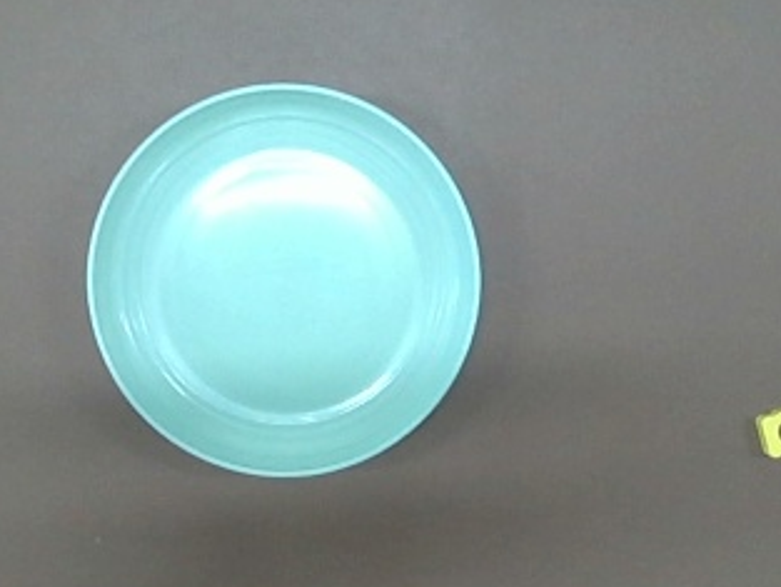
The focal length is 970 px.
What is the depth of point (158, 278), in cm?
50.1
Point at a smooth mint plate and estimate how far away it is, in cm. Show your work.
Position in the image: (288, 248)
Edges: (88, 281), (477, 281)
Apparent size = 477 - 88 = 389 px
True size ≈ 19.6 cm
Depth = focal length * true size / apparent size = 970 * 19.6 / 389 = 48.9 cm
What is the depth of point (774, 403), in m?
0.52
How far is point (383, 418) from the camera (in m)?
0.50
